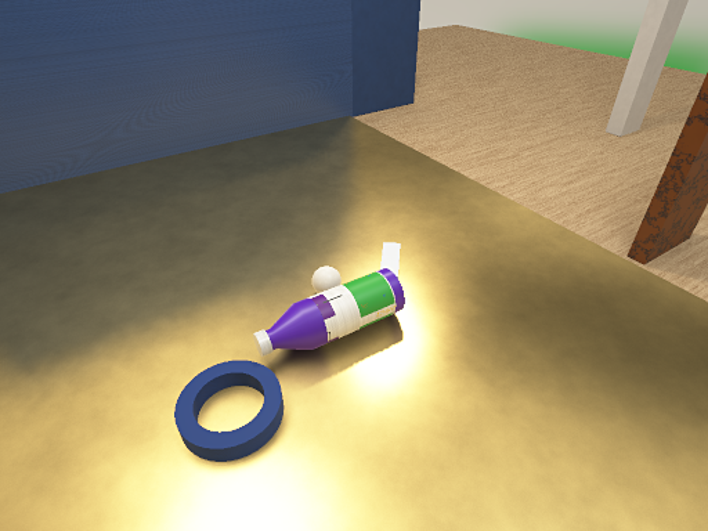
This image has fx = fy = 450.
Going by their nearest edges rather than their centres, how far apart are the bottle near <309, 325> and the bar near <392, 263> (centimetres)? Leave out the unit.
4.0
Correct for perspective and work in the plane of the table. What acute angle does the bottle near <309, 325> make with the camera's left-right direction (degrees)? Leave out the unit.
31
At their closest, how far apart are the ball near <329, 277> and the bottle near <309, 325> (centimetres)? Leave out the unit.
2.3
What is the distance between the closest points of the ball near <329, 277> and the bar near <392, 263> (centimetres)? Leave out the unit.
6.4
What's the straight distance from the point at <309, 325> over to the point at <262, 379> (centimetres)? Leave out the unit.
8.1
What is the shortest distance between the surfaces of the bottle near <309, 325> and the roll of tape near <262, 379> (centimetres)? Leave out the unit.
1.0
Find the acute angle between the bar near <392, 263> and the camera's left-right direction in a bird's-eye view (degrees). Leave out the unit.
83
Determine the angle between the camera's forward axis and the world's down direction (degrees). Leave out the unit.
53
